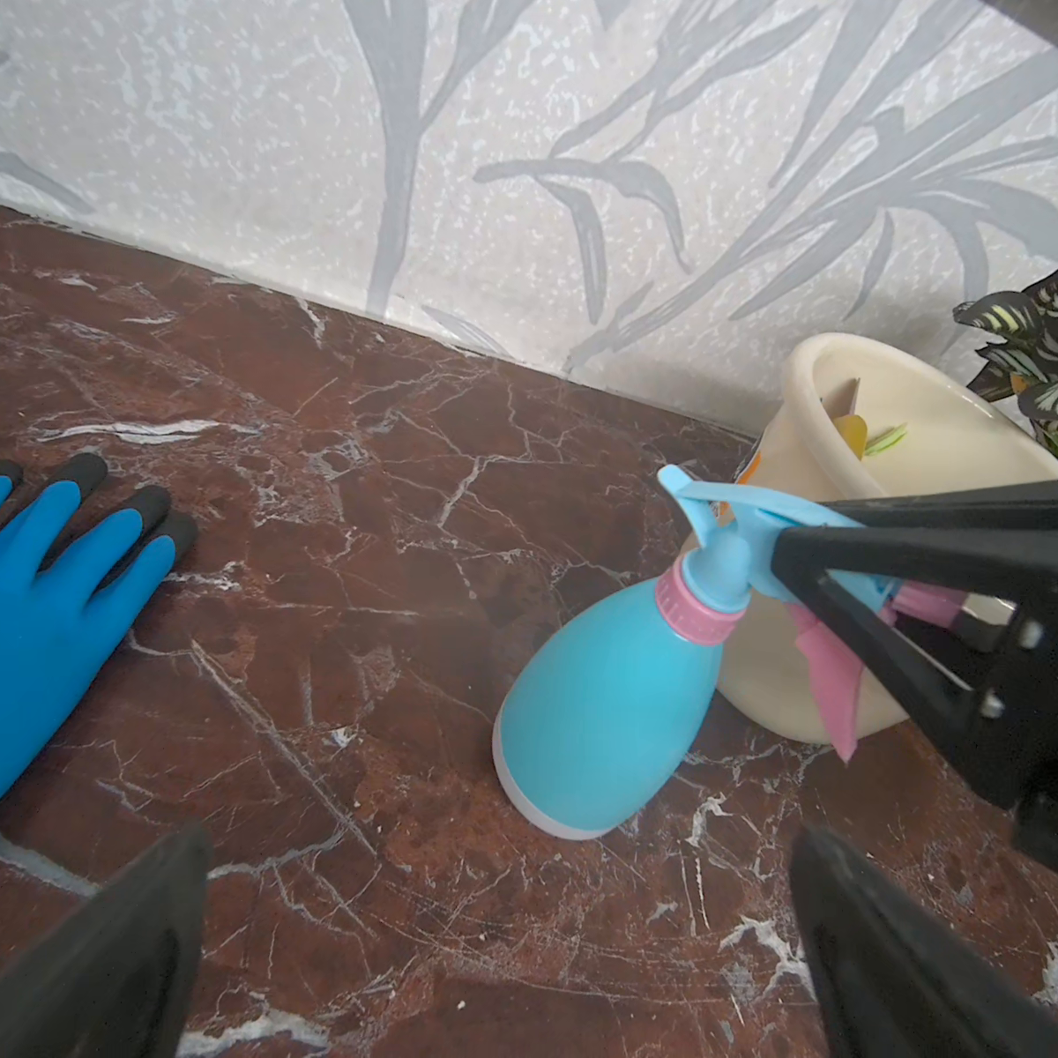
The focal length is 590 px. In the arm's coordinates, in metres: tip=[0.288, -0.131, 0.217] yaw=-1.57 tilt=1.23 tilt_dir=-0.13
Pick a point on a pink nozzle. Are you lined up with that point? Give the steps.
Pink nozzle: at (706, 626)
Where the gripper would land, going straight down: (314, 1006)
Offset right in the image ~ 0.098 m
Offset up in the image ~ 0.092 m
Image right, in the arm's axes = (cos(yaw), sin(yaw)) = (cos(-1.57), sin(-1.57)) = (0.001, -1.000)
Image up, in the arm's axes = (-sin(yaw), cos(yaw)) = (1.000, 0.001)
Move = offset right * image right + offset up * image up = 0.098 * (0.001, -1.000) + 0.092 * (1.000, 0.001) = (0.092, -0.098) m
Goal = tip + move = (0.288, -0.131) + (0.092, -0.098) = (0.380, -0.229) m
Length of the move = sqrt(0.092**2 + (-0.098)**2) = 0.134 m
Lined up (within 0.02 m)? 0.134 >= 0.02, so no
